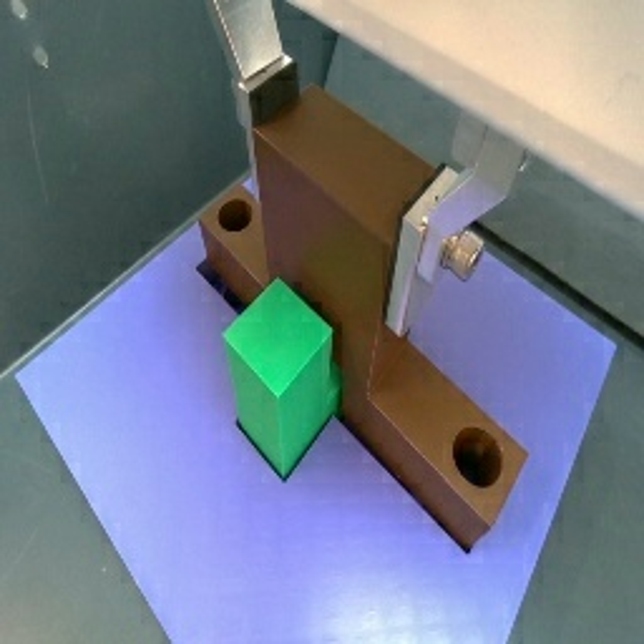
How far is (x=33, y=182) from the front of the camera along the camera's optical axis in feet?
0.801

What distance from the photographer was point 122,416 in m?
0.190

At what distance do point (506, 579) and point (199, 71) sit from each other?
317mm

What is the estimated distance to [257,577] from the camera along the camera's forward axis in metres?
0.160

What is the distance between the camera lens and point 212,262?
0.229m

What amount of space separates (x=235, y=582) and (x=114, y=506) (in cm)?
6.0

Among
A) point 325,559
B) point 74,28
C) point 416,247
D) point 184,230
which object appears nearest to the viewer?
point 416,247

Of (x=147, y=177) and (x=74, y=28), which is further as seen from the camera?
(x=147, y=177)

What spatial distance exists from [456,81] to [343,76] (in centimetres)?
34.8

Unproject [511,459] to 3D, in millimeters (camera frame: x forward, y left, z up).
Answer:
(155, -78, -41)

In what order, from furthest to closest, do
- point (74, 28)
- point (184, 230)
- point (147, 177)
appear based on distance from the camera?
1. point (184, 230)
2. point (147, 177)
3. point (74, 28)

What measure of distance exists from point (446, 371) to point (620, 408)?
14.8 cm

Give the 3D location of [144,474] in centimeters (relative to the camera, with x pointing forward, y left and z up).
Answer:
(17.8, 7.7, -5.2)

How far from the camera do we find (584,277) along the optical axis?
29.6cm

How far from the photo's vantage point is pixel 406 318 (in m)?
0.126

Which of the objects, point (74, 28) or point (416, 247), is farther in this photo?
point (74, 28)

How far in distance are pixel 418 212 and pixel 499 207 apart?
0.255 meters

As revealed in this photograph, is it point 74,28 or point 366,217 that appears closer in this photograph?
point 366,217

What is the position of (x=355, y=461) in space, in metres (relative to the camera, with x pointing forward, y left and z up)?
(0.184, -0.019, -0.049)

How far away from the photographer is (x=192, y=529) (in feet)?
0.550

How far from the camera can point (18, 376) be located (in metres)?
0.198

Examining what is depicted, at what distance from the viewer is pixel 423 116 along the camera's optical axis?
1.146ft

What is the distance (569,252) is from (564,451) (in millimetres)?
160
